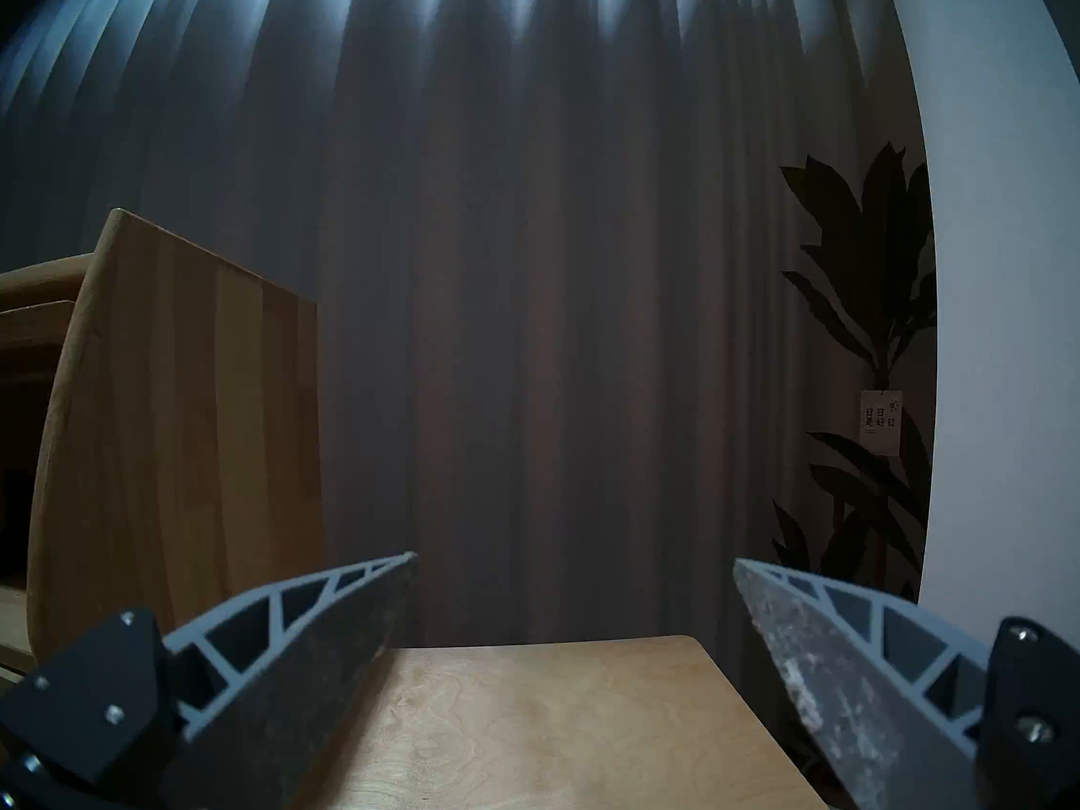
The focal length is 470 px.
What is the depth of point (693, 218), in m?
1.065
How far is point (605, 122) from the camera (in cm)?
103.8
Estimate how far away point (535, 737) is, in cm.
37.9
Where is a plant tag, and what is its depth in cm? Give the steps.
Position in the image: (879, 406)
Opposite edges: (879, 455), (881, 391)
Size in the image = √((881 − 879)² + (455 − 391)²) = 64 px
True size ≈ 12.3 cm
Depth = focal length × true size / size in the image = 470 × 12.3 / 64 = 90.3 cm
